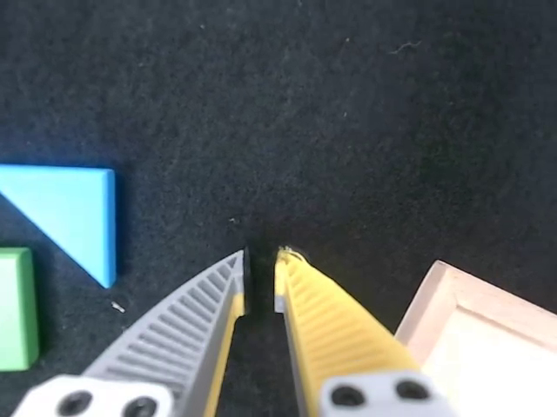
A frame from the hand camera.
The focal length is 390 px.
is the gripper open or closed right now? it's nearly closed, with just a small gap between the fingertips.
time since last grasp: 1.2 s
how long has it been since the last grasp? it's been 1.2 s since the last grasp.
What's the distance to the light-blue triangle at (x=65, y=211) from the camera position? ~0.110m
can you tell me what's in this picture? a gripper with one grey and one yellow finger is over a dark, speckled surface, with a blue triangular piece and a green block on the left and part of a pale, wooden-looking box or tray at the lower right.
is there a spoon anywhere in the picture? no, there's no spoon
